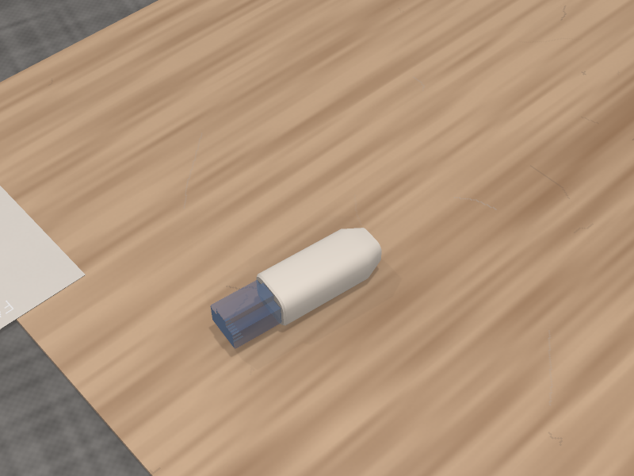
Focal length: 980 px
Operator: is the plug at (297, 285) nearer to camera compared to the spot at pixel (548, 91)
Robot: Yes
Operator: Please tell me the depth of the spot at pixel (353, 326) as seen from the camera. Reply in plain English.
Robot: Estimated at 10.5 inches.
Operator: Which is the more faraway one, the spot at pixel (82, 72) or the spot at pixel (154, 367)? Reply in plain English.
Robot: My answer is the spot at pixel (82, 72).
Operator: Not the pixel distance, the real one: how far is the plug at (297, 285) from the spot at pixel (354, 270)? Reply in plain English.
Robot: It's about 0.7 inches.
